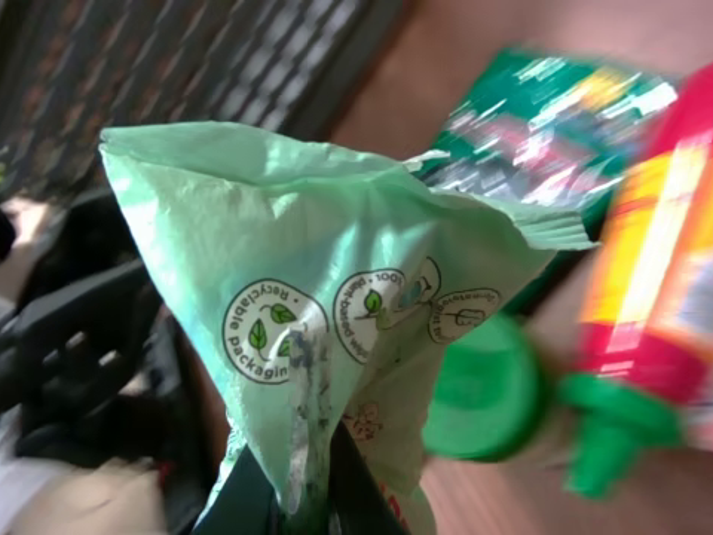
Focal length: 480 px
how do i move the hand so it points straight at the printed label located at (x=272, y=311), left/right and up/down
Give it in centimeters. Use signs: + is right and up. (-0.5, 3.3)
teleop check: sideways distance from claw to the green glove package located at (x=329, y=268)? Give it in centimeters. Count right as positive. 0.5
